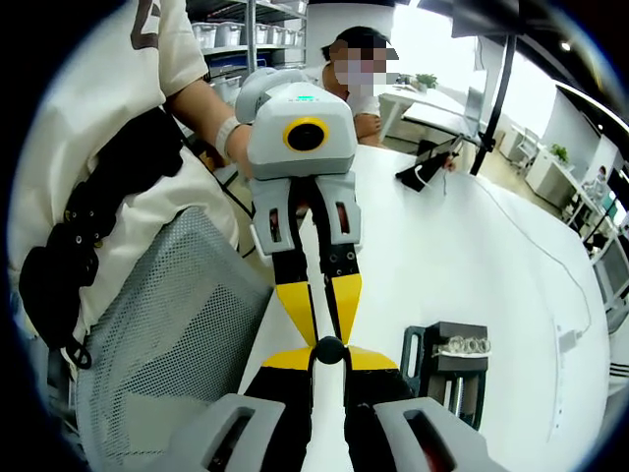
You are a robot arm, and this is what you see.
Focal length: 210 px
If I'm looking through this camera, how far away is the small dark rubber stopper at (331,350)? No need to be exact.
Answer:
From the lens, the small dark rubber stopper at (331,350) is about 12 cm away.
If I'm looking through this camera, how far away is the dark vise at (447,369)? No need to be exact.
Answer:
From the lens, the dark vise at (447,369) is about 17 cm away.
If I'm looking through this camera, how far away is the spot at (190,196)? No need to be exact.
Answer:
From the lens, the spot at (190,196) is about 18 cm away.
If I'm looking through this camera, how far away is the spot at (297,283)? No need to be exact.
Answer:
From the lens, the spot at (297,283) is about 13 cm away.
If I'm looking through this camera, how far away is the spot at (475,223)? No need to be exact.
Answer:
From the lens, the spot at (475,223) is about 38 cm away.
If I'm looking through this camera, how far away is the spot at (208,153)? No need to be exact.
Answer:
From the lens, the spot at (208,153) is about 144 cm away.
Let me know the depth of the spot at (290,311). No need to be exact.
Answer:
From the viewpoint of this photo, the spot at (290,311) is 13 cm away.
